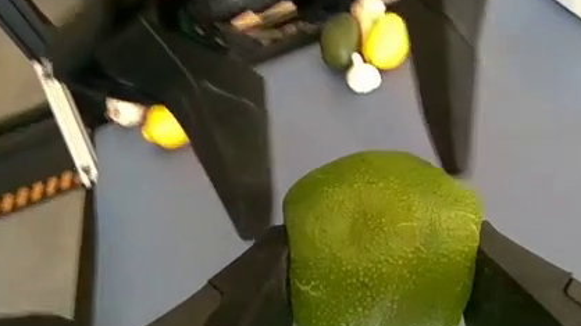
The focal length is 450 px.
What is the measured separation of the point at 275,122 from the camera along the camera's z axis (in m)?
0.527

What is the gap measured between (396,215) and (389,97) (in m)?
0.430

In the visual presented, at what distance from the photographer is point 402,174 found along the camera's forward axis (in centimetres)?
10.0

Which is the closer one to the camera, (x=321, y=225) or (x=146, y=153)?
(x=321, y=225)

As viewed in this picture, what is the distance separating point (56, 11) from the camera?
539 mm

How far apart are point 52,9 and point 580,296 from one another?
1.956ft

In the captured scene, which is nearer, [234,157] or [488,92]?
[234,157]

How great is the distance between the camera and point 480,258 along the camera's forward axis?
0.086 metres

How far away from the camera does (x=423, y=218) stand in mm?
90

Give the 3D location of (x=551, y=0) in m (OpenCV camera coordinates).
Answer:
(0.321, -0.201, 0.543)

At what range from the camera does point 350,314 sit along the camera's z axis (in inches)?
3.56

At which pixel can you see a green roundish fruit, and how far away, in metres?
[381, 257], 0.089 metres

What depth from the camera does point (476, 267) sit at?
3.40 inches

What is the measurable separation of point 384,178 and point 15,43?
54.2cm

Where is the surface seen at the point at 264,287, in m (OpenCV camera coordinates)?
(-0.004, 0.021, 0.076)

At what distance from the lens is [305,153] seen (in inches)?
19.00

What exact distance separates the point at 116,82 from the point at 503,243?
145 millimetres

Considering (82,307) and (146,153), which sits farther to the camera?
(146,153)
